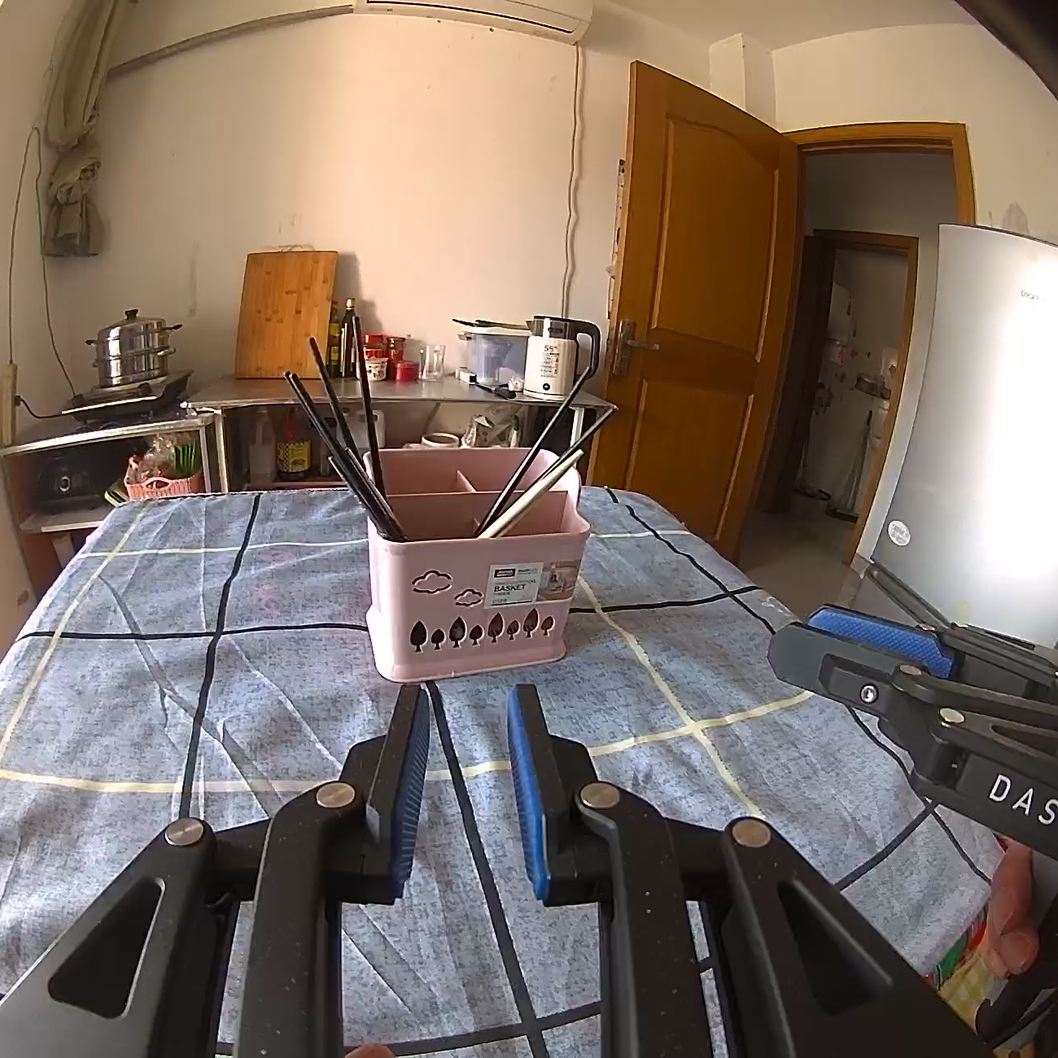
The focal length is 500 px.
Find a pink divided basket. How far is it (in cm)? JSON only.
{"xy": [458, 604], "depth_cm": 34.1}
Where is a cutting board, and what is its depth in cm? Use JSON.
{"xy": [286, 284], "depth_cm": 136.1}
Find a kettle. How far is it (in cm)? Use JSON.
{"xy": [553, 347], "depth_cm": 128.3}
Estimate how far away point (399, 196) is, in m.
1.34
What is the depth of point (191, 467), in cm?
120.5
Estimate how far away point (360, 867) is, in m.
0.07
